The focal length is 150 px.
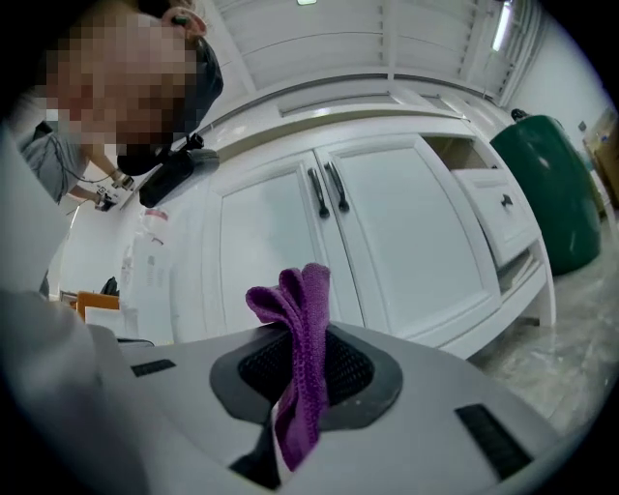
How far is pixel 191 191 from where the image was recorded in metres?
0.343

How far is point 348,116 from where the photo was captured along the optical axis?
30.9 centimetres

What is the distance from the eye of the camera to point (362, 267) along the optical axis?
0.217 metres

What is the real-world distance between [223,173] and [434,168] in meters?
0.515

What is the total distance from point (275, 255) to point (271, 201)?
4.50 inches

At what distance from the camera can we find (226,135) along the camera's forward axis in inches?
52.08

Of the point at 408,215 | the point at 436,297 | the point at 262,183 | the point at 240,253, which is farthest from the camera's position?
the point at 262,183

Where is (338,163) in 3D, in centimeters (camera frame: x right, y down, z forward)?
(5.8, -17.7, 27.8)

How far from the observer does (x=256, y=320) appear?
0.223 m

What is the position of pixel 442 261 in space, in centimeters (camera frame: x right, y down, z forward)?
(21.9, 2.2, 19.6)

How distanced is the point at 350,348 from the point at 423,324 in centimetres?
19.6

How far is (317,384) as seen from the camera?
7.3cm

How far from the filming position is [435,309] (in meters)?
0.178

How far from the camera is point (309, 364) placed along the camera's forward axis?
0.078 metres

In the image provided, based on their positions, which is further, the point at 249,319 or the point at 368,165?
the point at 368,165

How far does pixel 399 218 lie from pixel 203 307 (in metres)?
0.403

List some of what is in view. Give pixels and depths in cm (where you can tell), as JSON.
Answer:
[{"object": "cloth", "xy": [302, 329], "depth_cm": 8.4}, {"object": "drawer", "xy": [493, 209]}, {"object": "white sink cabinet", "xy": [406, 233], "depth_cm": 22.0}, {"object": "green bin", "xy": [550, 184]}]

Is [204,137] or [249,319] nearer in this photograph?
[249,319]
